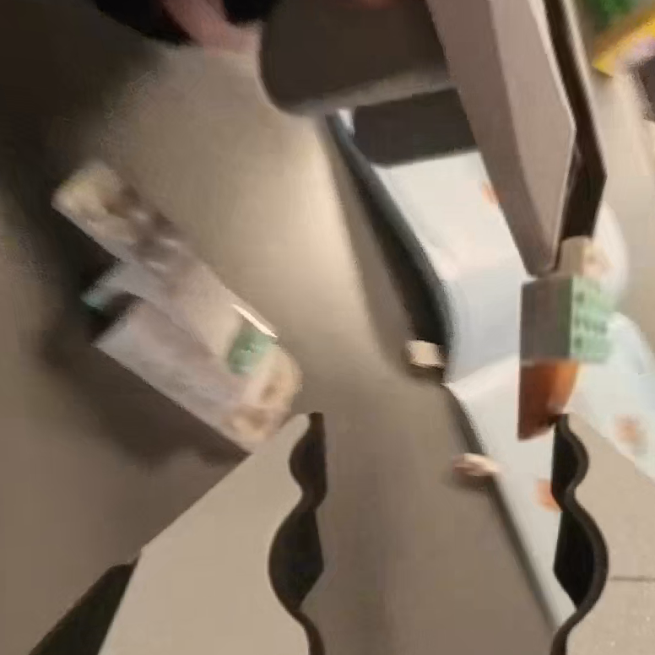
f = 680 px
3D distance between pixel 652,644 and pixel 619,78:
0.54 metres.
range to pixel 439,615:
0.21 metres.
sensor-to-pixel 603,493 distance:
0.10 metres.
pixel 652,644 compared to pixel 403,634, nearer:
Pixel 652,644.
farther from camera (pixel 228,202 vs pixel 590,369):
Pixel 590,369.
